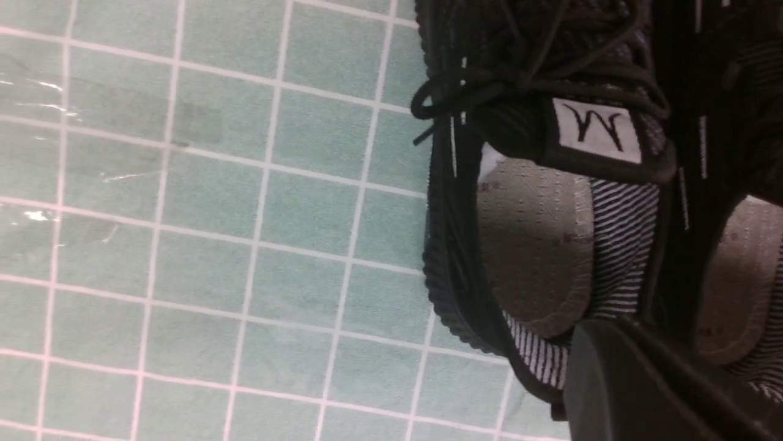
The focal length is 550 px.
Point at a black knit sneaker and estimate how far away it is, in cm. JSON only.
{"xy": [553, 166], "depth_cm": 15.5}
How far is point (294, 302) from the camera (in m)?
0.290
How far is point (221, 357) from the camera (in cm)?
29.2
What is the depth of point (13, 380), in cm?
28.9
